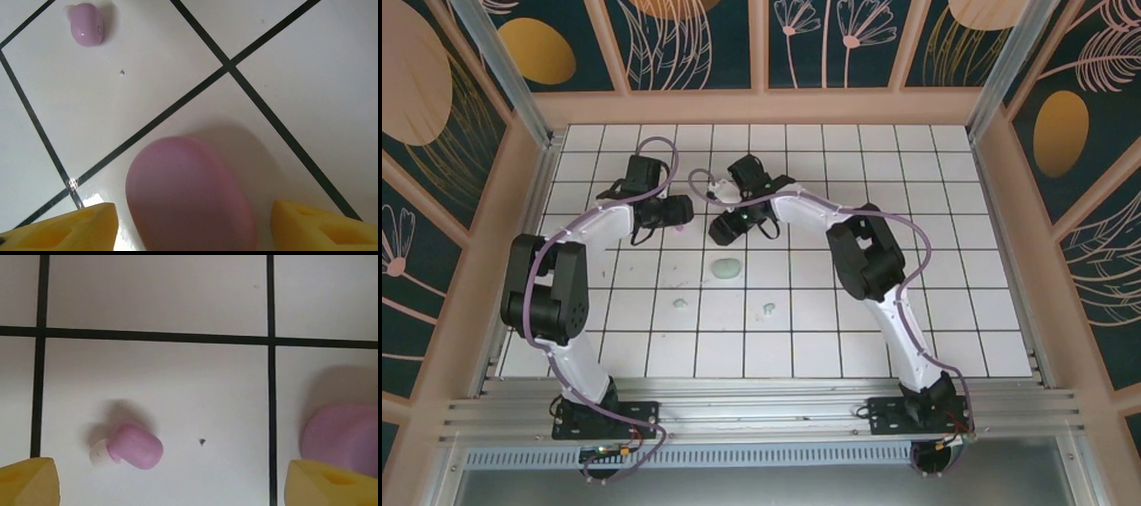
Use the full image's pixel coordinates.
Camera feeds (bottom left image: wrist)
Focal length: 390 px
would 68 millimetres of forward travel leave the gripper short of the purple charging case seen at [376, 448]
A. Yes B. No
B
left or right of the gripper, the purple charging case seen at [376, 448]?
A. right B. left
A
